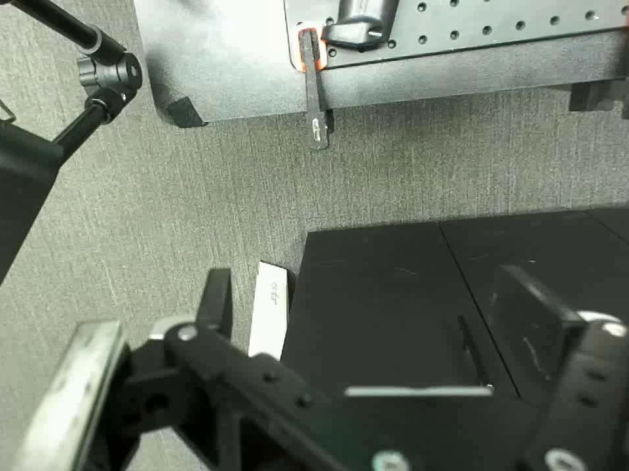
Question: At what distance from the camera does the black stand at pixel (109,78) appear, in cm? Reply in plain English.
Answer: The black stand at pixel (109,78) sits 42.2 cm from the camera.

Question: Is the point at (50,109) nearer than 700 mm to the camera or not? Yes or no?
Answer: no

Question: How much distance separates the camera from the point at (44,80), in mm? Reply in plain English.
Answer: The point at (44,80) is at a depth of 1224 mm.

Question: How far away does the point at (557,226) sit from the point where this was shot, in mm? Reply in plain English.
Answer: Measured from the camera, the point at (557,226) is 1067 mm away.

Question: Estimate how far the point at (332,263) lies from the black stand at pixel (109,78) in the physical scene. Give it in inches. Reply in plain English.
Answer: The segment joining the black stand at pixel (109,78) and the point at (332,263) has a length of 28.3 in.

